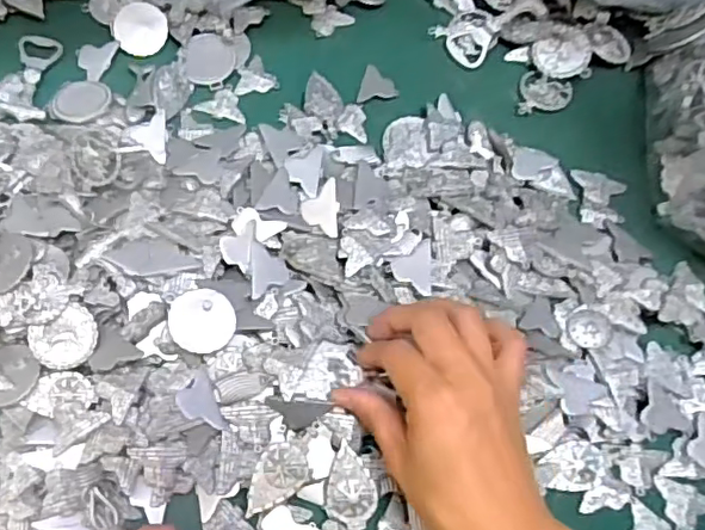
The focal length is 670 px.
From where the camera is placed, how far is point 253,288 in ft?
1.256

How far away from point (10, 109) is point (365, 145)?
23.6 cm

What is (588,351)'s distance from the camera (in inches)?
16.68

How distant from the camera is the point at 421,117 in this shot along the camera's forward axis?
480 millimetres

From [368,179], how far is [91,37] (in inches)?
8.48

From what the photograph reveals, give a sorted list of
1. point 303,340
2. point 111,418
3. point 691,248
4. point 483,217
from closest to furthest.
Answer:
point 111,418, point 303,340, point 483,217, point 691,248

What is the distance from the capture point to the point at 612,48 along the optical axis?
0.533 m

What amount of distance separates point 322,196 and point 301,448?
15.6 cm

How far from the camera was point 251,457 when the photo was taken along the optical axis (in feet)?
1.150

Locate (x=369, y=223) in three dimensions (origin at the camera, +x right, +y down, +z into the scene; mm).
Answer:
(6, -24, 419)

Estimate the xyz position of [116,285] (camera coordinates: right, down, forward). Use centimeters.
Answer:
(-13.6, 1.2, 36.5)

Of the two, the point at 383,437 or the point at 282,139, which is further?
the point at 282,139

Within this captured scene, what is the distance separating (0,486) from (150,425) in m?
0.086

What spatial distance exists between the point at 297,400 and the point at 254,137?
0.591 feet

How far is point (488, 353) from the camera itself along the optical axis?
351mm

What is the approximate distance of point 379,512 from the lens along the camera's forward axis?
14.40 inches

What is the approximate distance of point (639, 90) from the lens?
52.9cm

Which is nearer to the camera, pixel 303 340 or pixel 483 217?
pixel 303 340

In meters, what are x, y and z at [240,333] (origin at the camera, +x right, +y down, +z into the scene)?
(-0.065, 0.039, 0.375)

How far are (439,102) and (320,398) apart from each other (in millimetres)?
230

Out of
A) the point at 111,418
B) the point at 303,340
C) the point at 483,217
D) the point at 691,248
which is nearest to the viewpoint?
the point at 111,418

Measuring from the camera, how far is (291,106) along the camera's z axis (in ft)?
1.511

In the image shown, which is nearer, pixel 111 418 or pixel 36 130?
pixel 111 418
